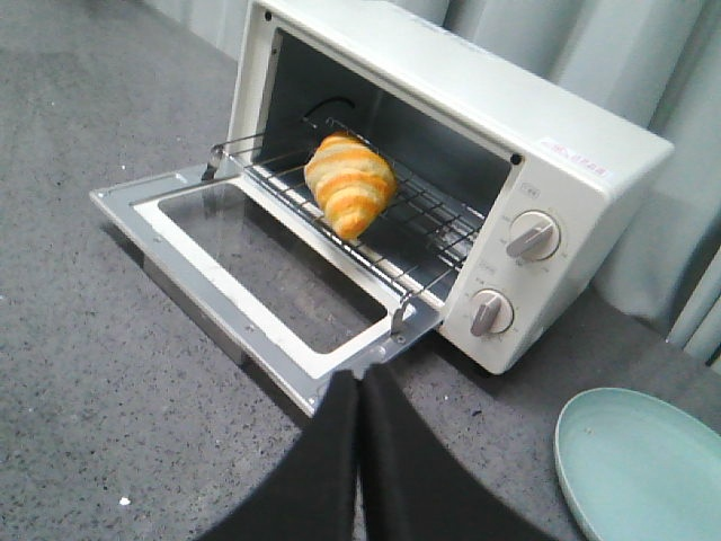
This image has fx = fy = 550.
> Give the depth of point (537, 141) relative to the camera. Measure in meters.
0.397 m.
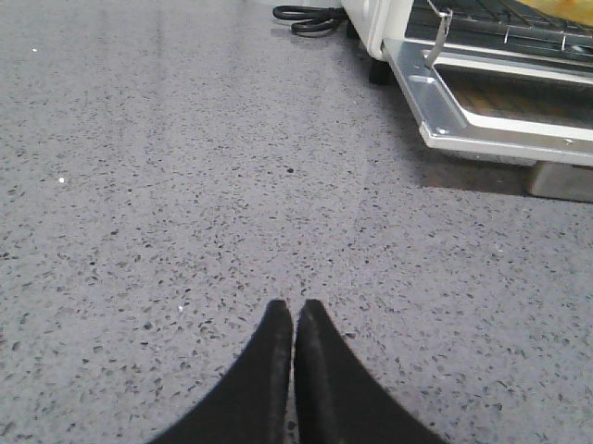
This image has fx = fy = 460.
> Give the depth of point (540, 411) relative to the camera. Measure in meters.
0.156 m.
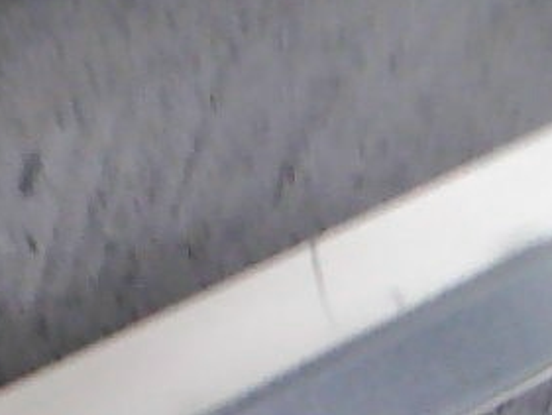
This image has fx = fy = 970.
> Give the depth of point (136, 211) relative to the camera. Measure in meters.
0.212 m.
